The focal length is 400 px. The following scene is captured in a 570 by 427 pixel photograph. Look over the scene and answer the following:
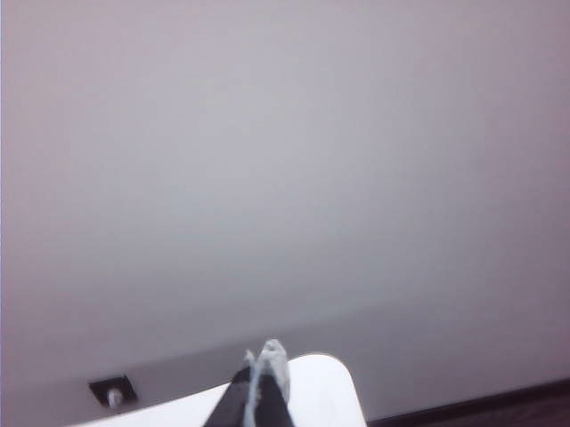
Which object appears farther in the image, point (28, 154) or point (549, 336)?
point (549, 336)

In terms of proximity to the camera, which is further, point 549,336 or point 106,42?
point 549,336

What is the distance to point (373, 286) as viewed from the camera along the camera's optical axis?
88.6 cm

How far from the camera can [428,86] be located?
27.23 inches

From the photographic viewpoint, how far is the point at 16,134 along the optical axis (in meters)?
0.668

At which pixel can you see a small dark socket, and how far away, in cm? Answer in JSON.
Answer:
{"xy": [112, 390], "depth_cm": 95.7}

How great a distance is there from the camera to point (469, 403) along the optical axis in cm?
110.8

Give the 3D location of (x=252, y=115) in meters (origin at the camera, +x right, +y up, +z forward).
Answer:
(-0.064, 0.165, 0.689)

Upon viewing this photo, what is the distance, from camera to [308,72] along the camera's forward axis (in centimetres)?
66.5

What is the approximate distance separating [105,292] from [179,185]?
29.2 cm

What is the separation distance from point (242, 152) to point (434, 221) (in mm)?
409

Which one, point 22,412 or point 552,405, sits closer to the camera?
point 22,412

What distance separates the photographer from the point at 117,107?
2.177 ft

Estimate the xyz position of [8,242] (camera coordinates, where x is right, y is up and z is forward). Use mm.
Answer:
(-526, -56, 759)

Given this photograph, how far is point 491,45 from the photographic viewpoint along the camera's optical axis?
26.27 inches

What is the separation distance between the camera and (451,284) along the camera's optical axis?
901mm

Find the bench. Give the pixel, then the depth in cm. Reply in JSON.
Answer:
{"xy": [325, 391], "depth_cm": 47.7}

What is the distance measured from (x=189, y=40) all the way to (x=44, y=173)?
344 mm

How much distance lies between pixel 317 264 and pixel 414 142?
1.018 ft
